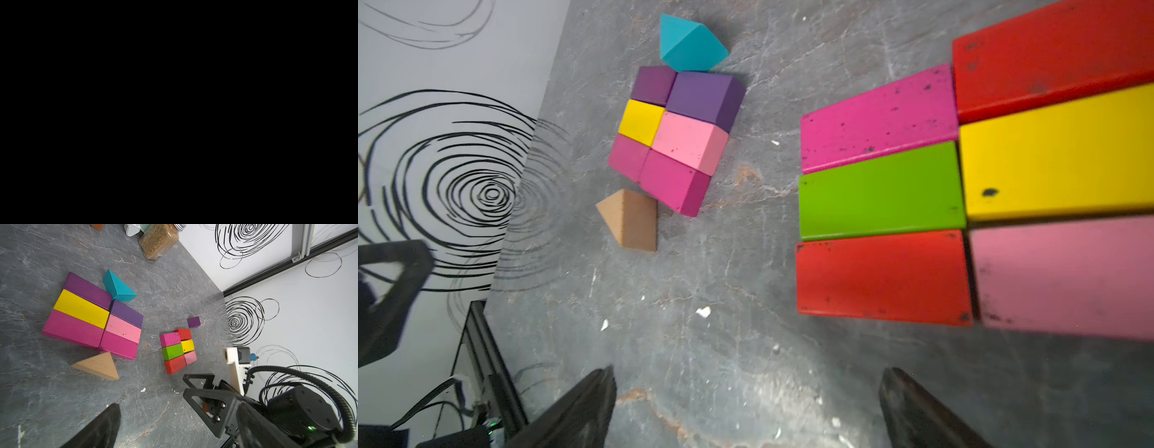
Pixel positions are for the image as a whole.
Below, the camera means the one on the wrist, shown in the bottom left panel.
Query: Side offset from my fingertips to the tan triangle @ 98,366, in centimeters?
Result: left by 10.2
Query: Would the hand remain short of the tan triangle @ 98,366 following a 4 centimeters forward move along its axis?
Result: Yes.
